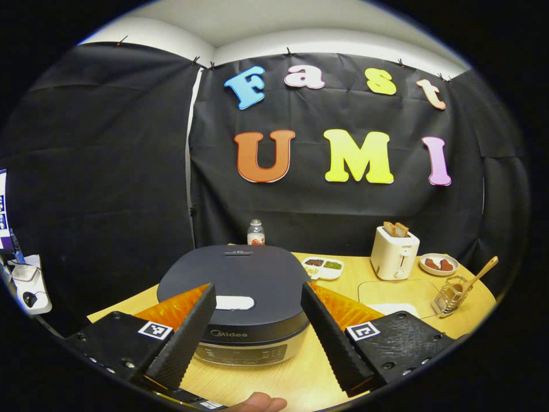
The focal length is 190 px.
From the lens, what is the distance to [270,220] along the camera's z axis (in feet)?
2.875

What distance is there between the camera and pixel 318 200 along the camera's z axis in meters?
0.819

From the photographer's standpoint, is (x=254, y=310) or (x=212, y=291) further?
(x=254, y=310)

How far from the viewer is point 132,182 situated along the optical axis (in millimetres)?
668

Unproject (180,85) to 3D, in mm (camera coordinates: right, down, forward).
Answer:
(-538, -811, 743)

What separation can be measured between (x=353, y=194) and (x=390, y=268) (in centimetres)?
43.1

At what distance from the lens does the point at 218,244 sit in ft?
3.185

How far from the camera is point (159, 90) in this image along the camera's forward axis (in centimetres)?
64.7

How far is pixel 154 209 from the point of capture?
2.557 ft

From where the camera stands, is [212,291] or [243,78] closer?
[212,291]

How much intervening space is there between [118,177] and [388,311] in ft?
3.644

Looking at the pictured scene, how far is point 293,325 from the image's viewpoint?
0.166 meters

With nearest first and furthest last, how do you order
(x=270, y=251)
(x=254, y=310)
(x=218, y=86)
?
1. (x=254, y=310)
2. (x=270, y=251)
3. (x=218, y=86)

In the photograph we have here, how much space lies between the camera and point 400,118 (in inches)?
26.09

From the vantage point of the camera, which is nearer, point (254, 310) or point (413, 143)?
point (254, 310)

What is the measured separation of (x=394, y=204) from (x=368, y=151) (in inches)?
12.10

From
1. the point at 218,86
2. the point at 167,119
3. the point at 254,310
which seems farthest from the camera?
the point at 218,86

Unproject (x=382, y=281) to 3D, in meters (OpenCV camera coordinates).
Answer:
(0.351, 0.272, 0.469)

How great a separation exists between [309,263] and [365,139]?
0.671 m

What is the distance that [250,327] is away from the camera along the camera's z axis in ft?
0.480

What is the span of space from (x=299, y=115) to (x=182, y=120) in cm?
63.9

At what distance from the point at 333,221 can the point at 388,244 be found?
1.161ft

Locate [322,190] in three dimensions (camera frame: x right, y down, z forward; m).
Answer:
(0.221, -0.082, 0.812)
